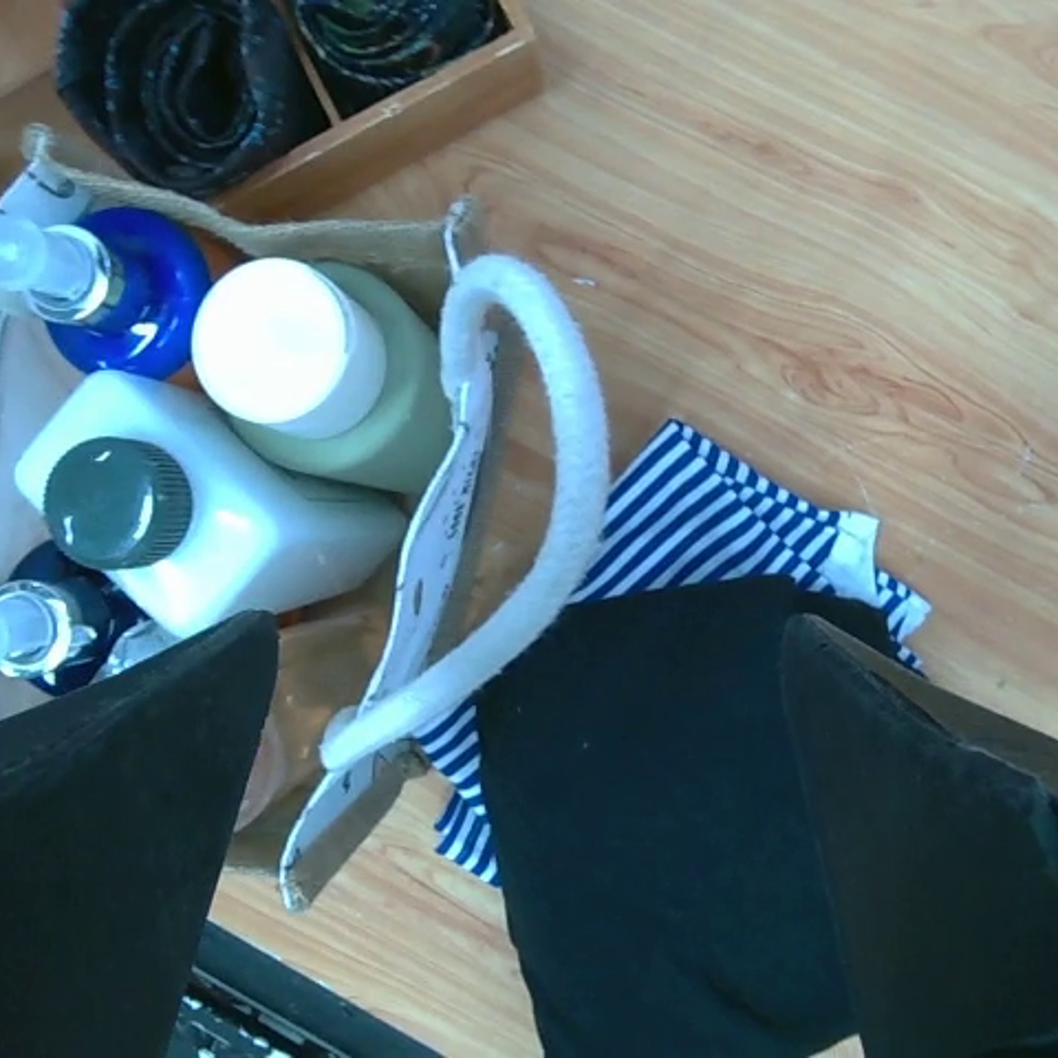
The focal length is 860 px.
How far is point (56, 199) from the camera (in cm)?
25.7
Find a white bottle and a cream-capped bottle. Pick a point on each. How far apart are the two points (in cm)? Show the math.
White bottle: at (155, 497), depth ≈ 22.3 cm
Cream-capped bottle: at (320, 364), depth ≈ 23.9 cm
Difference across the image ≈ 5.4 cm
Depth difference = 23.9 − 22.3 = 1.6 cm
Distance = √(difference across the image² + depth difference²) = √(5.4² + 1.6²) = 5.6 cm
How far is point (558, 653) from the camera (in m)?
0.34
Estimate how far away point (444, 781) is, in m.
0.40
